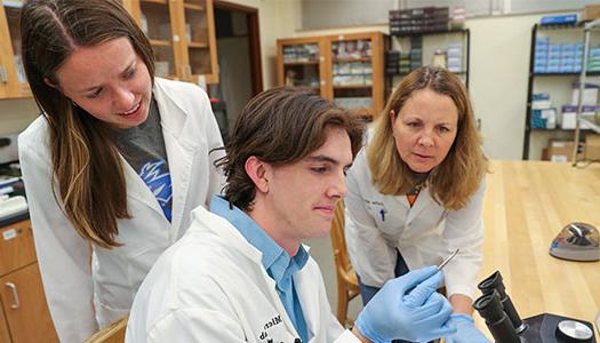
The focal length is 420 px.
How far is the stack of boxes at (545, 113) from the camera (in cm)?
419.9
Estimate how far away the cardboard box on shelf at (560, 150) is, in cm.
408.2
